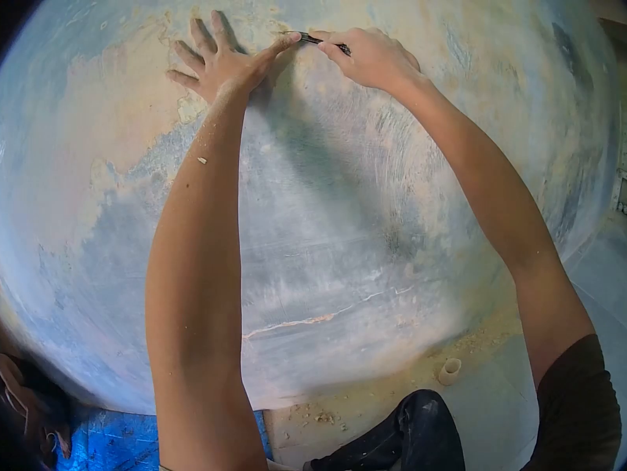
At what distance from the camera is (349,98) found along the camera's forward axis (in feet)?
1.06

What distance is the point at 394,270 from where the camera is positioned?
499 millimetres

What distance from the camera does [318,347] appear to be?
561 millimetres

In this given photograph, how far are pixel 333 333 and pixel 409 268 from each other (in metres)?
0.24

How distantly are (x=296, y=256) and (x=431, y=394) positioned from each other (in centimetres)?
53.4

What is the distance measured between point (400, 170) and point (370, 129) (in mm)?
93

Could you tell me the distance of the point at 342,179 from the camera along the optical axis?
384mm

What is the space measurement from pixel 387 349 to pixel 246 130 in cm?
66.7

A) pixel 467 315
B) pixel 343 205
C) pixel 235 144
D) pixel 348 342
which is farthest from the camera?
pixel 467 315

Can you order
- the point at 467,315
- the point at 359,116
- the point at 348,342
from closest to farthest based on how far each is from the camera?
the point at 359,116 < the point at 348,342 < the point at 467,315

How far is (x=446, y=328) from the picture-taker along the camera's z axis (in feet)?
2.28

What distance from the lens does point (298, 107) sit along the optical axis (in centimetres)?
31.8

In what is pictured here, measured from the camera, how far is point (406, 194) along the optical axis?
422 mm

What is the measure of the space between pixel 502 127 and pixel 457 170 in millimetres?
376

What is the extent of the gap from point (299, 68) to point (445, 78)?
10.61 inches

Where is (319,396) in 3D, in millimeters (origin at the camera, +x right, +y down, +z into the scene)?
(9, 535, 674)

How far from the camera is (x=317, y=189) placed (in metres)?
0.38

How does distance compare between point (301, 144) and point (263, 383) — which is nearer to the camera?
point (301, 144)

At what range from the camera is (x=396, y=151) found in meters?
0.38

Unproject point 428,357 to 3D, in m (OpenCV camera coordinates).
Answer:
(0.415, 0.454, 0.733)

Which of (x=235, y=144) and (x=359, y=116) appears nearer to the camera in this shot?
(x=235, y=144)

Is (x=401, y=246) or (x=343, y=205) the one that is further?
(x=401, y=246)

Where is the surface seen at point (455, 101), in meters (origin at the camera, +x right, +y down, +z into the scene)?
(0.268, -0.258, 0.350)
